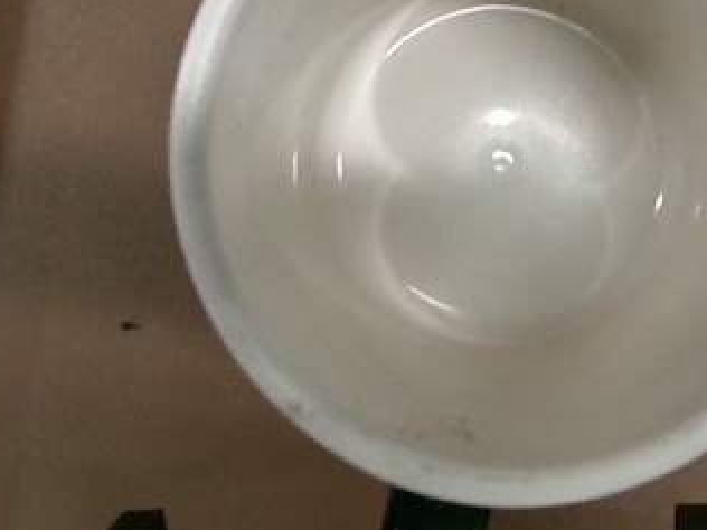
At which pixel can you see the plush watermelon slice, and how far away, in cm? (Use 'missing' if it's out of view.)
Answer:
missing
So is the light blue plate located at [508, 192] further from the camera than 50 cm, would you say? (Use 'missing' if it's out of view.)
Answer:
missing
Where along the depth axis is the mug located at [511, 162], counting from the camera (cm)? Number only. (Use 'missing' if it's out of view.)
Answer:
19.3
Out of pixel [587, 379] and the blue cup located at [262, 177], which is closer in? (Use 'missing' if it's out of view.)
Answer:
missing
